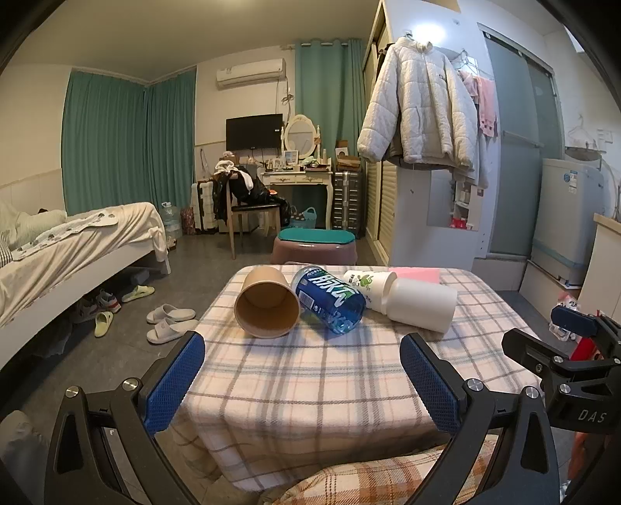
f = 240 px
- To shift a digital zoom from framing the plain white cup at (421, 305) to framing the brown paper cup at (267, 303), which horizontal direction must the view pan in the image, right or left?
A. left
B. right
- A. left
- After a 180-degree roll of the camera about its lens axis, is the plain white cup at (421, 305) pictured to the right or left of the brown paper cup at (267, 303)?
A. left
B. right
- A. left
